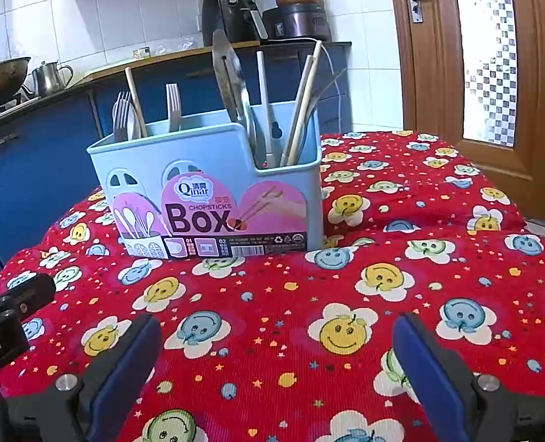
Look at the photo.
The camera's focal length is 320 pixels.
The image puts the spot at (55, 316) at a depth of 21.2 centimetres.
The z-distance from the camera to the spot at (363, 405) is 12.5 centimetres.
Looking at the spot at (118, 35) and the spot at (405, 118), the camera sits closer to the spot at (118, 35).
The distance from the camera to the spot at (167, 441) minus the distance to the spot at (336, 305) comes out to -6.7 centimetres.
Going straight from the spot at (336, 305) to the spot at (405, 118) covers 147.3 centimetres.
